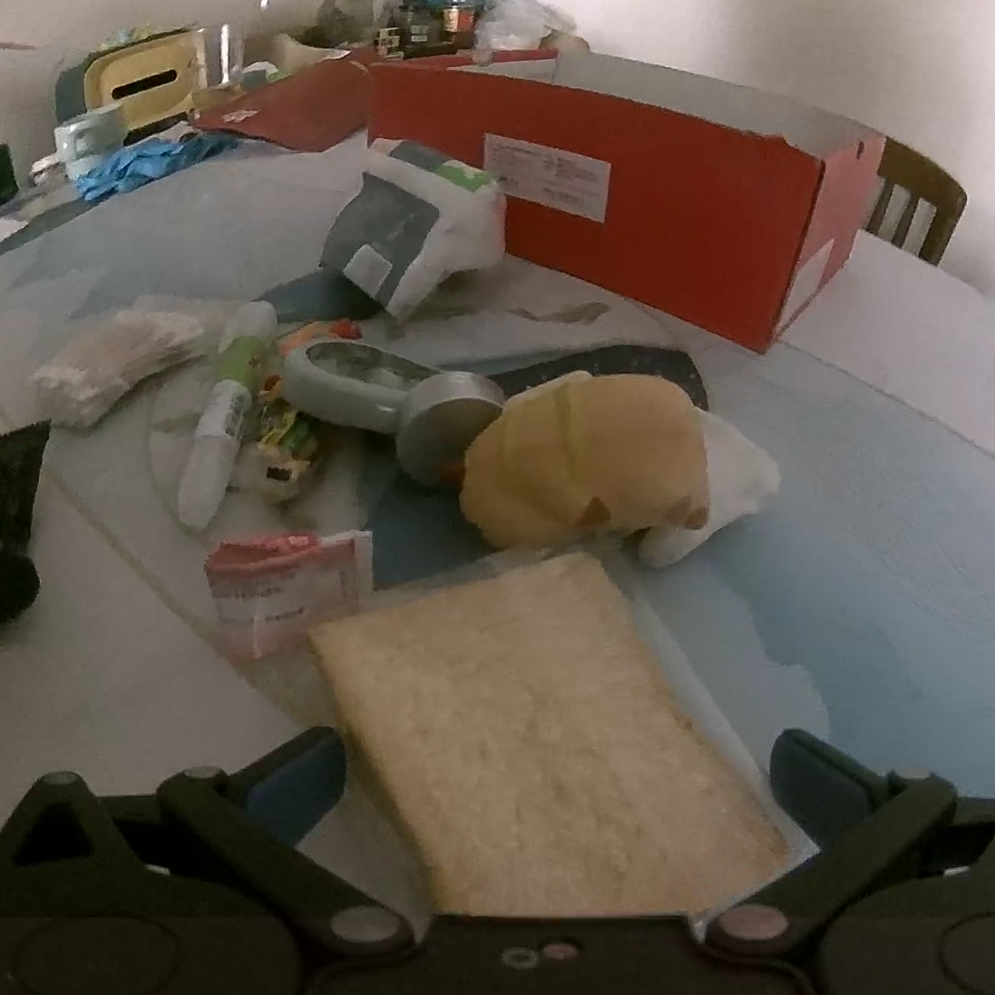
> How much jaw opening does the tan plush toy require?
I'd estimate 4.3 cm.
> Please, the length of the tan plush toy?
close to 6.7 cm
